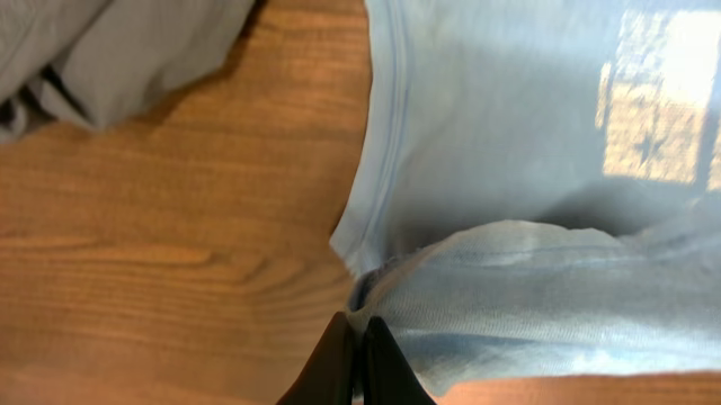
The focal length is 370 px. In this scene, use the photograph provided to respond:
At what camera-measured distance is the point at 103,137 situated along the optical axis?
253mm

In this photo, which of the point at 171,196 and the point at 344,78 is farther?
the point at 171,196

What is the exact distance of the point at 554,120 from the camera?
21.1cm

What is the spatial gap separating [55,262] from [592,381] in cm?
40.1

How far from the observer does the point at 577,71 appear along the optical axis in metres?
0.204

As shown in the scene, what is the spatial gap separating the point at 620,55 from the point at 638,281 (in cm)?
12.8

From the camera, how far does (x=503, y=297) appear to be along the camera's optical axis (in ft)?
0.650

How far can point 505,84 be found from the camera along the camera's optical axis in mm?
212

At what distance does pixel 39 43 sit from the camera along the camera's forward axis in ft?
0.530

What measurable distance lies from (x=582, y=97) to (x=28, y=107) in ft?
0.969

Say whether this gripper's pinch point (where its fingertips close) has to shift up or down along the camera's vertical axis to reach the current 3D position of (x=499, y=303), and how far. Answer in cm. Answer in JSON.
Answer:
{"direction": "down", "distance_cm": 2.0}

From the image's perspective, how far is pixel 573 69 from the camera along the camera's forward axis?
0.204m

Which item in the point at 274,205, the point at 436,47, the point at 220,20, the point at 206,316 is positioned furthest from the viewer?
the point at 206,316

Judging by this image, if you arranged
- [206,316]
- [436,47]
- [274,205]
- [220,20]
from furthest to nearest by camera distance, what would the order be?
1. [206,316]
2. [274,205]
3. [436,47]
4. [220,20]

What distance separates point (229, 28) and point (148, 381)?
0.277 metres

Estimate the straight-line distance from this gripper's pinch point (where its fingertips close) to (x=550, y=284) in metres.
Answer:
0.153

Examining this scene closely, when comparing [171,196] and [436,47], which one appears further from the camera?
[171,196]

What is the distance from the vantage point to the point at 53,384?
1.004 ft

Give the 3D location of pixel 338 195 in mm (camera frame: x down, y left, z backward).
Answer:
(-5, 15, -240)

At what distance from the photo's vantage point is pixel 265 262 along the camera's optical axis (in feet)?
0.842

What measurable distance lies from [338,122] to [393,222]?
0.073 m

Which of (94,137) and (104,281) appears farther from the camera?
(104,281)

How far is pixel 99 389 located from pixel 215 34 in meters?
0.302

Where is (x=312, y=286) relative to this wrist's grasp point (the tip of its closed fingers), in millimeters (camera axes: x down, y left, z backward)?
(24, 34, -160)

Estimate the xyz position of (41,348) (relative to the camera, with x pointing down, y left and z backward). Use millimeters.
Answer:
(120, 265, -300)

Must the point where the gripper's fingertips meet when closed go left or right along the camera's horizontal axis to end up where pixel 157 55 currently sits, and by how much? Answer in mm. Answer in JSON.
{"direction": "left", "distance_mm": 101}

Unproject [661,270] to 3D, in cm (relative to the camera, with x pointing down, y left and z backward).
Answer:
(3.9, -17.5, -21.1)
